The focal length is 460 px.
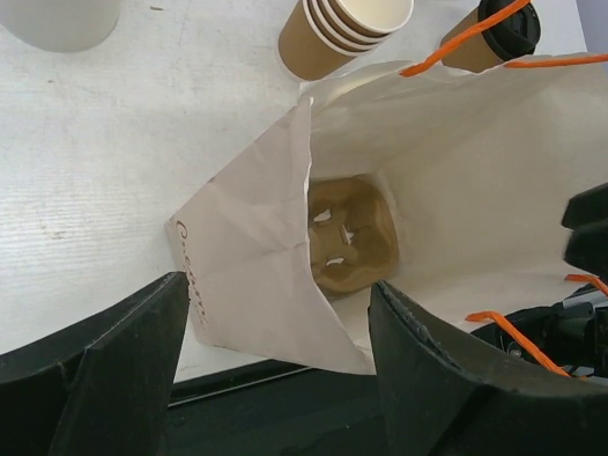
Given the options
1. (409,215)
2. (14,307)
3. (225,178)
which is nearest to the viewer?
(225,178)

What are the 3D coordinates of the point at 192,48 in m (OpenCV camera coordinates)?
(-0.109, -0.175, 0.440)

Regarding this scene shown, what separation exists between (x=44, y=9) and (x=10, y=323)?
236mm

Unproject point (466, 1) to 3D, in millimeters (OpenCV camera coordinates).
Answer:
(226, -314, 636)

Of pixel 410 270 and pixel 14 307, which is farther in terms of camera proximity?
pixel 410 270

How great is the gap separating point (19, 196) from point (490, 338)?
1.677 feet

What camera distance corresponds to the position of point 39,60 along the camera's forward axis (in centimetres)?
37.5

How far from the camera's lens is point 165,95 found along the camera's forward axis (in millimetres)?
420

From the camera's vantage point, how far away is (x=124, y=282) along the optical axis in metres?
0.38

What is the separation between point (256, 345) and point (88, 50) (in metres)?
0.31

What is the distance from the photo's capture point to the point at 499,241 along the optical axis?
0.35 meters

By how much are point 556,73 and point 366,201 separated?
0.22m

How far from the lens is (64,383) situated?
0.07 meters

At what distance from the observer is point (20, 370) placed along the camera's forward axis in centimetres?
6.9

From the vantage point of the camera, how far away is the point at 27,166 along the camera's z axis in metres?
0.36

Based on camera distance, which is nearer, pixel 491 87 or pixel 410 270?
pixel 491 87

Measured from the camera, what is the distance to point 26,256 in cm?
34.9

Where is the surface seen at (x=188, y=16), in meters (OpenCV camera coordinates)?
(-0.113, -0.207, 0.443)

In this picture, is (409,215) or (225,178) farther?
(409,215)

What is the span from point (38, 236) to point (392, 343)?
33.7 centimetres

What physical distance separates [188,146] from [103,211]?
0.322ft

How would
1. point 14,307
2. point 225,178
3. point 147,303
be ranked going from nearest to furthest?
point 147,303 < point 225,178 < point 14,307

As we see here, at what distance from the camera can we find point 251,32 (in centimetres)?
47.2
